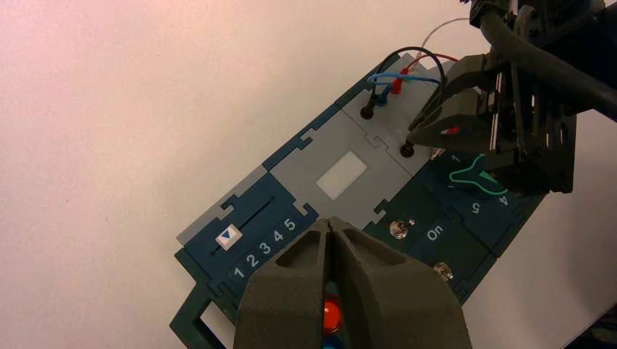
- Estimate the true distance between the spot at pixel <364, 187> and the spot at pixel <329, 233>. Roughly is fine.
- 19 centimetres
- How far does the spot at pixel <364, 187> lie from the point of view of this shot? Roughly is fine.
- 30 centimetres
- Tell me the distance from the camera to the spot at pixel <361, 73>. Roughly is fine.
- 44 centimetres
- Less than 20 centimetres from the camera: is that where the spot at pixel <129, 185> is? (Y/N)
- N
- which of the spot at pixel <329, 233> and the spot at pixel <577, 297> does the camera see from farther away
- the spot at pixel <577, 297>
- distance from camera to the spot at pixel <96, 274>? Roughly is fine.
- 34 centimetres
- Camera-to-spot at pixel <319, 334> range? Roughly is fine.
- 7 centimetres
